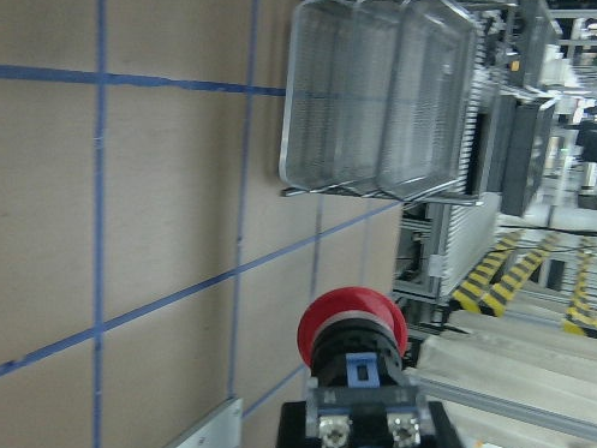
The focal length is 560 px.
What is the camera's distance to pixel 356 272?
1181 millimetres

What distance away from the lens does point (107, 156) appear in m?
0.534

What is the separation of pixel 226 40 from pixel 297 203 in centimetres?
30.4

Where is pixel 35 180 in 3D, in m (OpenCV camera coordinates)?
(-0.218, -0.036, 0.470)

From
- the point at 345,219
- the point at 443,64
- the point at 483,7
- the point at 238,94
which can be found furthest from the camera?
the point at 345,219

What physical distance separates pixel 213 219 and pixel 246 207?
0.074 m

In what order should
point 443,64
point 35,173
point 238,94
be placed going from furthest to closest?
1. point 443,64
2. point 238,94
3. point 35,173

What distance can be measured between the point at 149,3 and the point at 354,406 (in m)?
0.514

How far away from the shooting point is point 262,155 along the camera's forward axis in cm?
77.2

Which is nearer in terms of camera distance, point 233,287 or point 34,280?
point 34,280

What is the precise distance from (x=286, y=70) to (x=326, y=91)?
79 mm

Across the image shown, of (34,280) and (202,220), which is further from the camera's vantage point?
(202,220)

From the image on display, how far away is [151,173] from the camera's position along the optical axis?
0.590m

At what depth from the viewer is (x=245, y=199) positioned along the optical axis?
2.472ft

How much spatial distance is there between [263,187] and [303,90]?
15.2 cm

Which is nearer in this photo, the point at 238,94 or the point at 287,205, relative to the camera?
the point at 238,94

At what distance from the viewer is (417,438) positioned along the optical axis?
12.5 centimetres

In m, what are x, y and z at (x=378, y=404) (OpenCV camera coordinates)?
(0.019, 0.043, 0.132)

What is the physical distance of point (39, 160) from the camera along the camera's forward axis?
47.0cm

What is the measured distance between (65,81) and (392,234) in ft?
3.244

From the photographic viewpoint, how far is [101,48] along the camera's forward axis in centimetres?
50.7

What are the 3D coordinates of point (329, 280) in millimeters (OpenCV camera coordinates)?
(60, 108, 1061)

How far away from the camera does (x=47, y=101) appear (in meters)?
0.468
